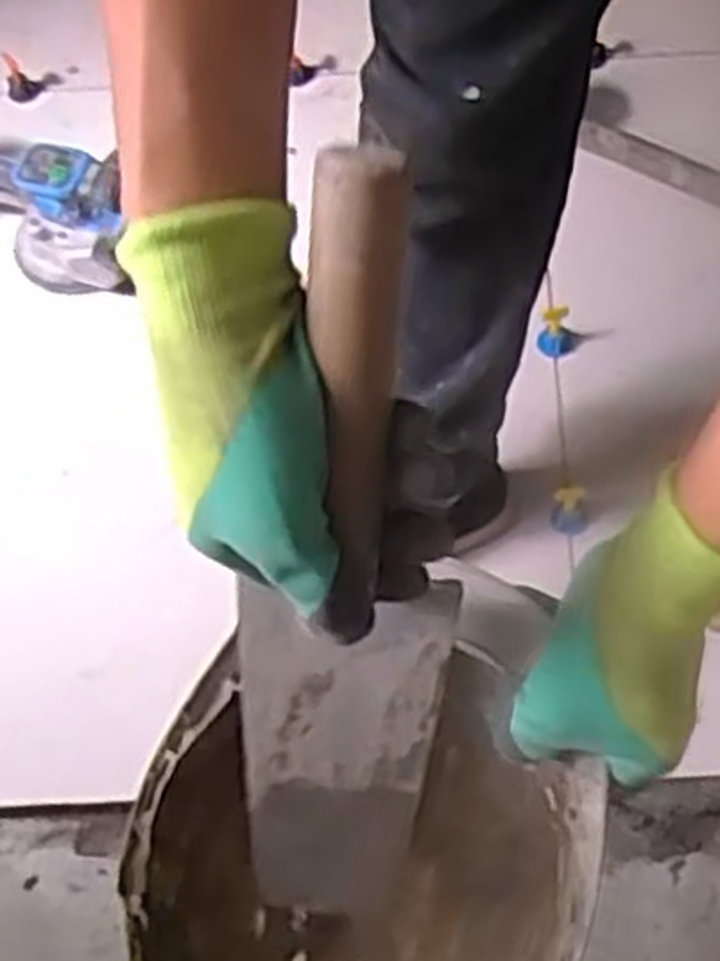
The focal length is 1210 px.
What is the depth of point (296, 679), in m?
0.447
